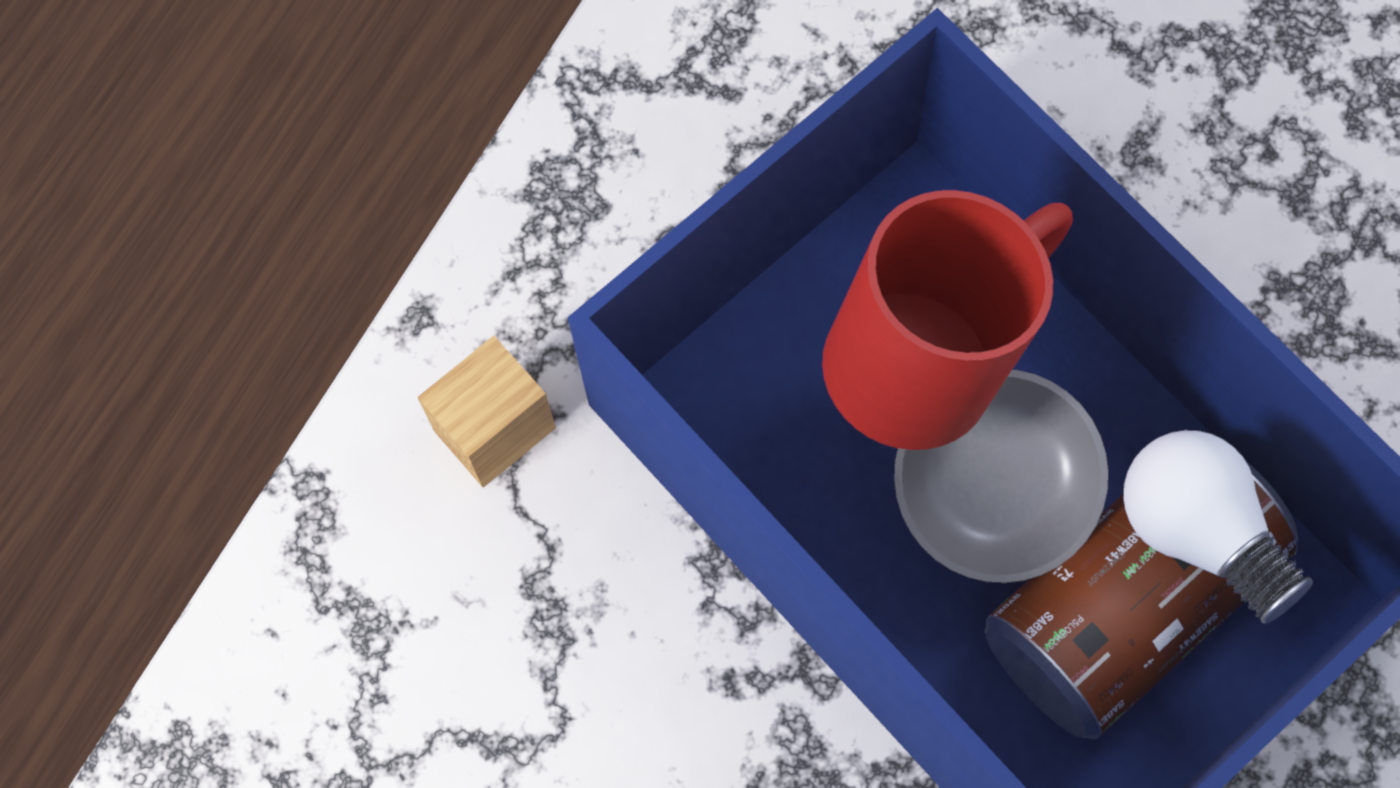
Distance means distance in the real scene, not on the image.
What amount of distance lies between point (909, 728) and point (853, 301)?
17.9 centimetres

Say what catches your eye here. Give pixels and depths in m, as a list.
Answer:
- mug (948,300): 0.925 m
- bulb (1211,518): 0.865 m

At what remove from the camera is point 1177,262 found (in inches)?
35.09

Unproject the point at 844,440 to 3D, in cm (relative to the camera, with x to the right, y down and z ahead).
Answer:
(6.4, 2.0, 99.3)

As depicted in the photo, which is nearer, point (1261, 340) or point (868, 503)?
point (1261, 340)

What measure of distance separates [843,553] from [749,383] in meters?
0.09

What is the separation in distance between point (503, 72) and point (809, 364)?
861 mm

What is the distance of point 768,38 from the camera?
1.05 meters

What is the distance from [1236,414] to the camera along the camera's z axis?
95.1cm

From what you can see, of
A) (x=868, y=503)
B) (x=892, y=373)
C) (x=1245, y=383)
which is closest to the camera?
(x=892, y=373)

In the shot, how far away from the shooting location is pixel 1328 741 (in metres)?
0.95

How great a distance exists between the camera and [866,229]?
3.352 feet

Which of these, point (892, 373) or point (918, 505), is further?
point (918, 505)

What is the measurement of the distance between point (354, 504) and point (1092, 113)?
0.38 m

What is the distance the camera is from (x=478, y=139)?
1.79 meters

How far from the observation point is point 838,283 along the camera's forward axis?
3.328 ft

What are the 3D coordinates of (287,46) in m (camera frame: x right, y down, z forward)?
(-0.331, -0.279, 1.814)

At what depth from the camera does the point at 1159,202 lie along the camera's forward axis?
102.6cm
